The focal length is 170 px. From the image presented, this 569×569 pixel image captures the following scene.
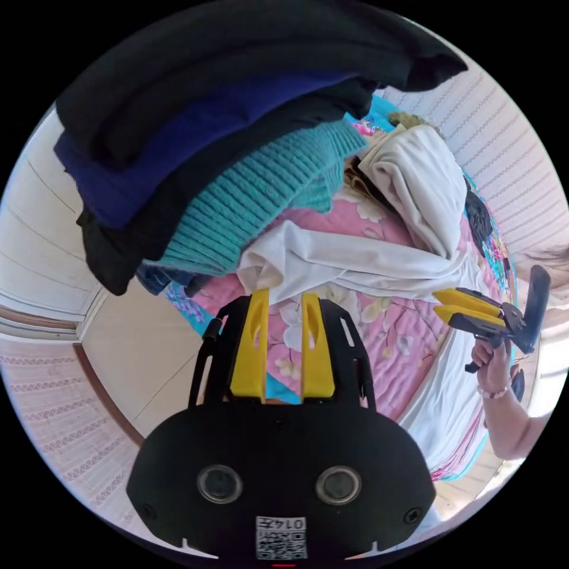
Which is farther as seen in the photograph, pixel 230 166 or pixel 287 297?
pixel 287 297

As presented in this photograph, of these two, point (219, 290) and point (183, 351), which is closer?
point (219, 290)

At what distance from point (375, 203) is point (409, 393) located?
0.397 meters

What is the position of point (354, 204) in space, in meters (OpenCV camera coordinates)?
(0.131, -0.167, 0.283)

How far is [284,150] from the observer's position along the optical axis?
0.370 ft

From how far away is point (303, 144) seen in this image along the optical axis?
11.7 cm

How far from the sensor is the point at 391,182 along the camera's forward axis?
8.98 inches

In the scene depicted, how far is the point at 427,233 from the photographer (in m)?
0.246

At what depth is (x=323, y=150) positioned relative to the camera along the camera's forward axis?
4.97 inches

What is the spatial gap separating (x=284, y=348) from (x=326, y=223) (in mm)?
208

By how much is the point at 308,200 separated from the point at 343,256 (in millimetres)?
110

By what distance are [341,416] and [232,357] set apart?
0.053m

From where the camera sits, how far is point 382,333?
0.247 metres

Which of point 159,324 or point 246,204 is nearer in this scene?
point 246,204

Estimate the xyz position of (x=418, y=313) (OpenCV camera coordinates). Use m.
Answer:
(0.259, 0.044, 0.266)

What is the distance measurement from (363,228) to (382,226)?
5.7cm

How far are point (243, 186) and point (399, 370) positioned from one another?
14.01 inches

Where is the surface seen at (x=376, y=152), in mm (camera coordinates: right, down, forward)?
(173, -264, 225)

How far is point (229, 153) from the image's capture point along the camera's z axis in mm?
94

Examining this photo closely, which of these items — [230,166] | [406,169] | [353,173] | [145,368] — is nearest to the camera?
[230,166]

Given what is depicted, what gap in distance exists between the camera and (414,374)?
251 mm

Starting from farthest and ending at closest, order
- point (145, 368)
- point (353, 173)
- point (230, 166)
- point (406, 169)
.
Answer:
1. point (145, 368)
2. point (353, 173)
3. point (406, 169)
4. point (230, 166)

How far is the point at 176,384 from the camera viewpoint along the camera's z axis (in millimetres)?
736
